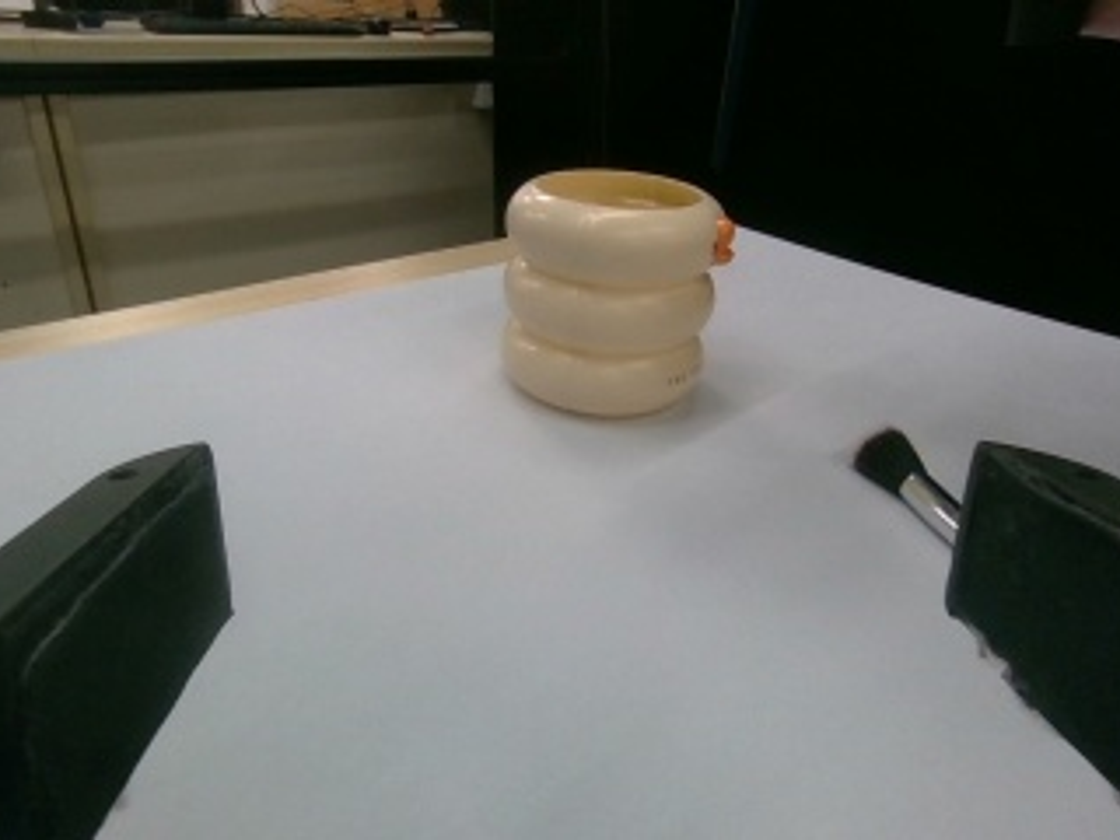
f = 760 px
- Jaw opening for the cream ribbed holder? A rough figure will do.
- That'd be about 10 cm.
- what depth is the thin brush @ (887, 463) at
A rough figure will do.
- The depth is 32 cm.
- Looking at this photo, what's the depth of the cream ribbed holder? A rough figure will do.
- About 32 cm.
